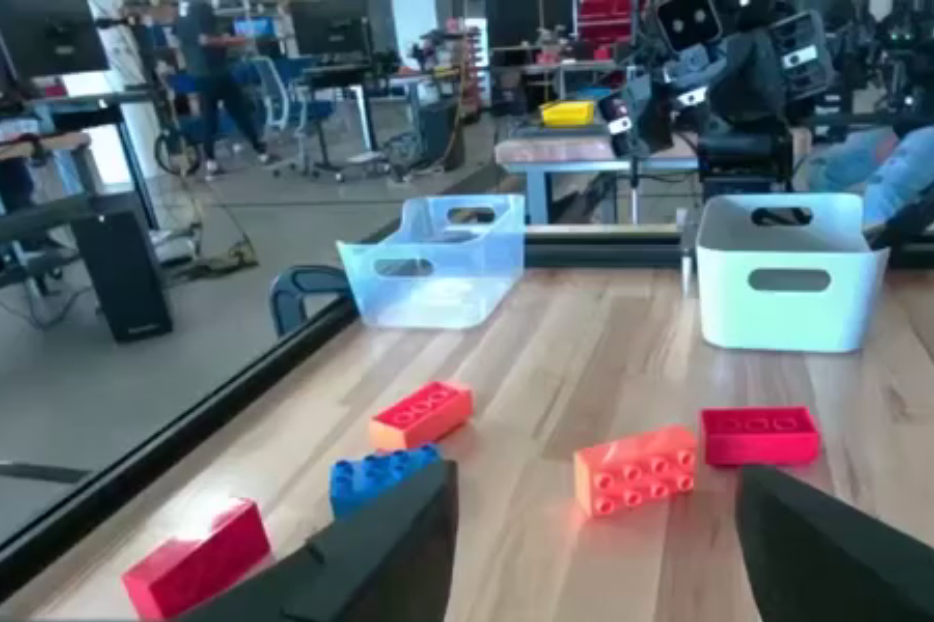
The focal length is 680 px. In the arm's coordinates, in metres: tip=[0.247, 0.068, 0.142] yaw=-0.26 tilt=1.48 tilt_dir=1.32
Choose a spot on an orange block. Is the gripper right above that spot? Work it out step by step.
Orange block: pixel (634, 469)
Spot straight below the gripper: below the picture
Gap right in the picture ≈ 0.022 m
Gap up in the picture ≈ 0.211 m
Picture right, in the arm's axes = (cos(yaw), sin(yaw)) = (cos(-0.26), sin(-0.26)) = (0.966, -0.257)
Picture up, in the arm's axes = (-sin(yaw), cos(yaw)) = (0.257, 0.966)
Move = gap right × picture right + gap up × picture up = 0.022 × (0.966, -0.257) + 0.211 × (0.257, 0.966) = (0.075, 0.198) m
New position = tip + move = (0.247, 0.068) + (0.075, 0.198) = (0.322, 0.266) m
Length of the move = √(0.075² + 0.198²) = 0.212 m
Lined up (within 0.02 m)? 0.212 ≥ 0.02, so no
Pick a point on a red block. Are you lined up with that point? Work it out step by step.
Red block: pixel (196, 567)
Spot straight below the gripper: below the picture
Gap right in the picture ≈ -0.189 m
Gap up in the picture ≈ 0.153 m
Picture right, in the arm's axes = (cos(yaw), sin(yaw)) = (cos(-0.26), sin(-0.26)) = (0.966, -0.257)
Picture up, in the arm's axes = (-sin(yaw), cos(yaw)) = (0.257, 0.966)
Move = gap right × picture right + gap up × picture up = -0.189 × (0.966, -0.257) + 0.153 × (0.257, 0.966) = (-0.143, 0.196) m
New position = tip + move = (0.247, 0.068) + (-0.143, 0.196) = (0.104, 0.264) m
Length of the move = √((-0.143)² + 0.196²) = 0.243 m
Lined up (within 0.02 m)? 0.243 ≥ 0.02, so no
